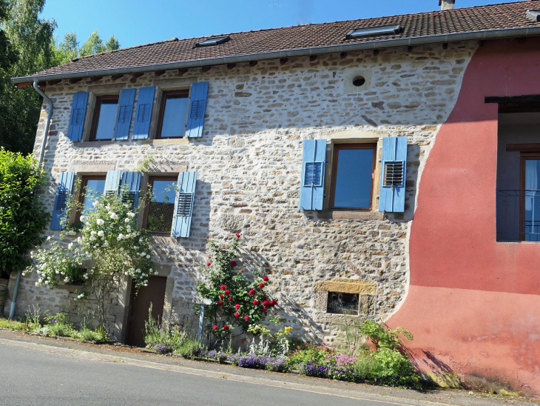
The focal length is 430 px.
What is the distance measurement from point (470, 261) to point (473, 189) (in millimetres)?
1116

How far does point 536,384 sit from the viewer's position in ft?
19.4

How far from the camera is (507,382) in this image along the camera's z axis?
602 cm

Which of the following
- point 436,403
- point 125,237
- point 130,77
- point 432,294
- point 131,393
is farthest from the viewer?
point 130,77

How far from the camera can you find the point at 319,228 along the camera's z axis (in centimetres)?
735

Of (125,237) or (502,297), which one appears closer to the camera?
(502,297)

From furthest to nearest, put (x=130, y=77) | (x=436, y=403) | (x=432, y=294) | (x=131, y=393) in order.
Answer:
1. (x=130, y=77)
2. (x=432, y=294)
3. (x=436, y=403)
4. (x=131, y=393)

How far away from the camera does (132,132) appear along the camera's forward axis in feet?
29.4

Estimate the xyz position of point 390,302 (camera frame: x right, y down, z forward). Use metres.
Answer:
(1.87, 1.55, 6.74)

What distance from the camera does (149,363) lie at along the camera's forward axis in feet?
20.8

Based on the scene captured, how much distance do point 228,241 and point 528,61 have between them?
5.75 meters

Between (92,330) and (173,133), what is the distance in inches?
163

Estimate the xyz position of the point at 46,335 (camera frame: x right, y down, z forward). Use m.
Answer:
(-4.05, 2.40, 7.83)

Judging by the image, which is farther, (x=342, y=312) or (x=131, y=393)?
(x=342, y=312)

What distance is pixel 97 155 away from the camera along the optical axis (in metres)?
9.14

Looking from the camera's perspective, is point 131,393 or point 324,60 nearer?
point 131,393

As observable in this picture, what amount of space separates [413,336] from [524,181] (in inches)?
132

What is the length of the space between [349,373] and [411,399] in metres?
0.97

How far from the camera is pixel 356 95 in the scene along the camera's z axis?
7.64 meters

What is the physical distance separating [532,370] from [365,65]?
5397 mm

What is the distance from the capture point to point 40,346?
6910 mm

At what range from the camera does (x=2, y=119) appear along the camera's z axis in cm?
1461

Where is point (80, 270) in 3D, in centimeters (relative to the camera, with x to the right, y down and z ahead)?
(-384, 135, 876)
